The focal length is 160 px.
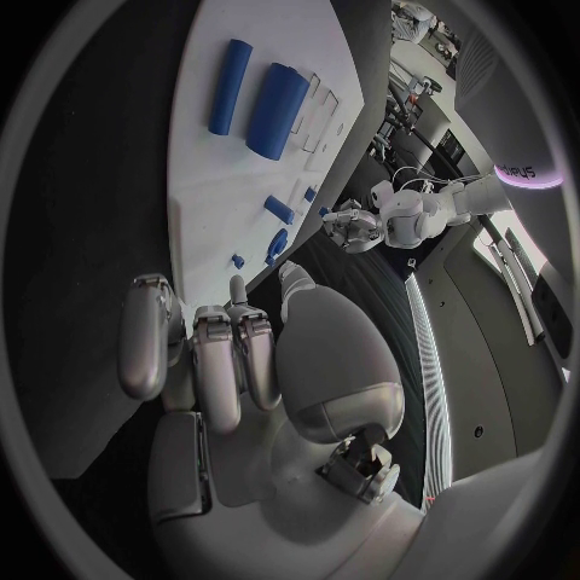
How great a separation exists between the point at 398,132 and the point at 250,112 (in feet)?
6.30

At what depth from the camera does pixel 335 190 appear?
583mm

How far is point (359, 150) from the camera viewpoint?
517 millimetres

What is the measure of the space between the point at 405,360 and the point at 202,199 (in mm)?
2030

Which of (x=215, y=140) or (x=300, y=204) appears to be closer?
(x=215, y=140)

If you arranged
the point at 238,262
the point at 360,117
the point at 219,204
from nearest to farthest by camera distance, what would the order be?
the point at 219,204 → the point at 238,262 → the point at 360,117

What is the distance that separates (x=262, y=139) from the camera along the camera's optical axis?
103 mm

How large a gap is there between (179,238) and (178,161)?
4.7cm

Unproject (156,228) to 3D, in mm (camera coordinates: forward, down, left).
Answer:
(101, -39, 103)

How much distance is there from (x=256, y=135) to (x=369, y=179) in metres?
1.53

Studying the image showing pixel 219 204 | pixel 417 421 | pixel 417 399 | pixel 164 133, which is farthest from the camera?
pixel 417 399

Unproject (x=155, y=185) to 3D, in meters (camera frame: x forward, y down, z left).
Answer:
(0.080, -0.057, 0.089)

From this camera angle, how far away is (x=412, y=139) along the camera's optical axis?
3.243ft

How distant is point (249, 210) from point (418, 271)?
14.491 ft

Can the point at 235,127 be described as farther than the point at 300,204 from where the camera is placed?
No

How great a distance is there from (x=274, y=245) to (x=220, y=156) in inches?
8.92

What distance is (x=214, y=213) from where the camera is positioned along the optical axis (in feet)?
0.41

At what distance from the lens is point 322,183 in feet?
1.20

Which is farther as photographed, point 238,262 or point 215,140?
point 238,262

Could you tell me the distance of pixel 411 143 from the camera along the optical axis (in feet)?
3.31

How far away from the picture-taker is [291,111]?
3.66 inches

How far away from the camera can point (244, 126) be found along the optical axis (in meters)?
0.10

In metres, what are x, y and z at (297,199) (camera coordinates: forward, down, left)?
(0.304, -0.144, -0.022)
